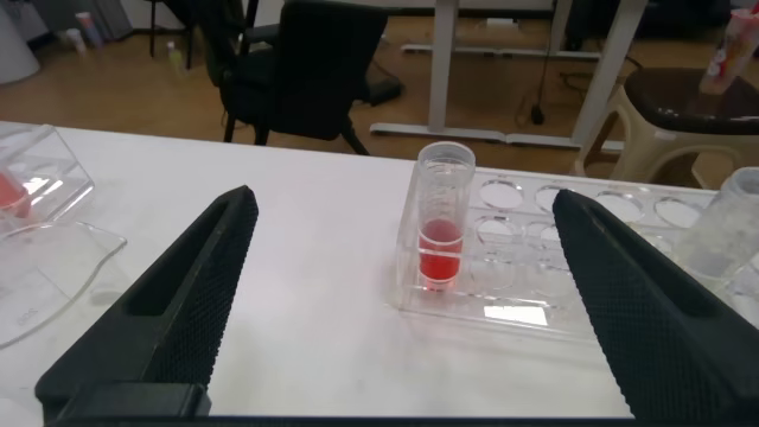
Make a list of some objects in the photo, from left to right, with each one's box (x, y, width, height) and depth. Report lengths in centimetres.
- clear plastic cup: [0, 222, 129, 193], 31.2 cm
- yellow bottle: [167, 42, 18, 34], 213.3 cm
- black office chair: [189, 0, 198, 155], 93.5 cm
- black office chair: [240, 0, 163, 107], 194.2 cm
- clear plastic cup: [416, 142, 60, 149], 20.9 cm
- beige plastic stool: [575, 69, 184, 114], 91.4 cm
- clear plastic cup: [672, 167, 87, 125], 19.4 cm
- clear plastic cup: [700, 9, 59, 86], 86.8 cm

